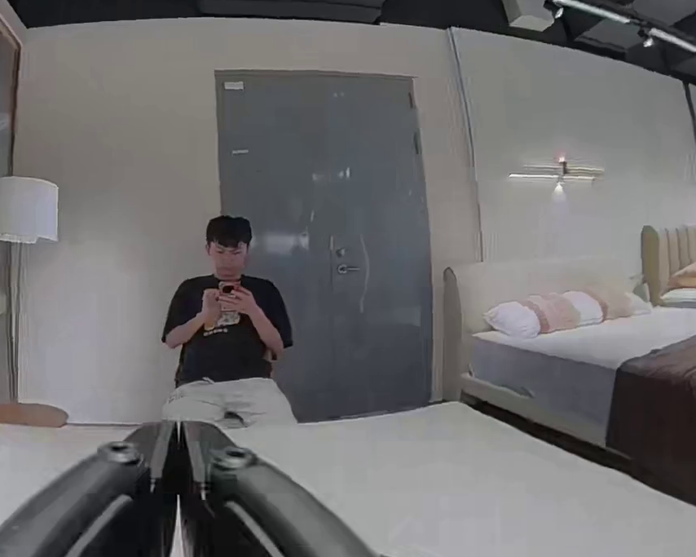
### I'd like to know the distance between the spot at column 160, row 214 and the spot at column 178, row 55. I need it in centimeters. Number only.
113.1

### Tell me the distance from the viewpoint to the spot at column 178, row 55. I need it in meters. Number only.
2.725

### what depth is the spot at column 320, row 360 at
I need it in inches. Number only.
120.1

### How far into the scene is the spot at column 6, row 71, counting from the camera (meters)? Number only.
2.189

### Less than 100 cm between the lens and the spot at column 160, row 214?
no

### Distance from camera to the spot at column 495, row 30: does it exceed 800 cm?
no

